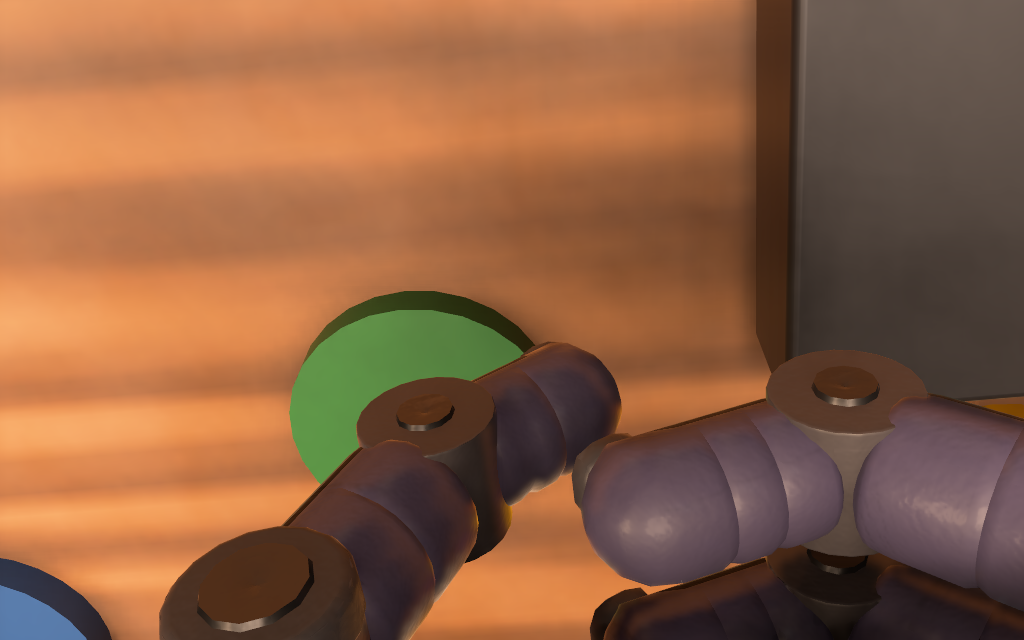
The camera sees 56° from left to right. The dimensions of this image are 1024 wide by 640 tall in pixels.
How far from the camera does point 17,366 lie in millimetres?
208

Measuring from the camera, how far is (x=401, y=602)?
0.232 ft

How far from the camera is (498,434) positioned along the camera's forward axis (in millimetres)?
83

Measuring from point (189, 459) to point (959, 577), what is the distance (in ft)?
0.618

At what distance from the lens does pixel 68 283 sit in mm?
198

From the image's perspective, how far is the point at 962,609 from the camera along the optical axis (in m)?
0.068

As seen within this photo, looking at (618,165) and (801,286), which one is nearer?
(801,286)

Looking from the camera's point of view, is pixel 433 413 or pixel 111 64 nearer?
pixel 433 413

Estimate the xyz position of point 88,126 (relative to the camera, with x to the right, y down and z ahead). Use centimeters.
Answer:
(-7.9, -3.6, 18.2)

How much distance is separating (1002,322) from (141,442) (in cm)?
17.6

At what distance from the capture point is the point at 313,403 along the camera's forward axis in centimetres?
20.1

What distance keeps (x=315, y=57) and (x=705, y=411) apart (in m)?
0.108

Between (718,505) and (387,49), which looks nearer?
(718,505)

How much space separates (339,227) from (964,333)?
115mm

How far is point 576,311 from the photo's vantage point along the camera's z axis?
198 mm

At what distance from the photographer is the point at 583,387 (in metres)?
0.087

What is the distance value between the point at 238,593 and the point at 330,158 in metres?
0.129

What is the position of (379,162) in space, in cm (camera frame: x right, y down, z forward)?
(-2.5, -3.0, 18.4)

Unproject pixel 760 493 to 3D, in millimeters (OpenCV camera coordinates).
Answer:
(16, 11, 63)

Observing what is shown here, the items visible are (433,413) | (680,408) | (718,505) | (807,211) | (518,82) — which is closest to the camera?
(718,505)

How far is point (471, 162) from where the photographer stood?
183 mm

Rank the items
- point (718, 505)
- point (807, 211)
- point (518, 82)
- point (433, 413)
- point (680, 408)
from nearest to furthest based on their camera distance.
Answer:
point (718, 505)
point (433, 413)
point (807, 211)
point (518, 82)
point (680, 408)

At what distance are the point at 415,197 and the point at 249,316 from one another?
0.146 ft
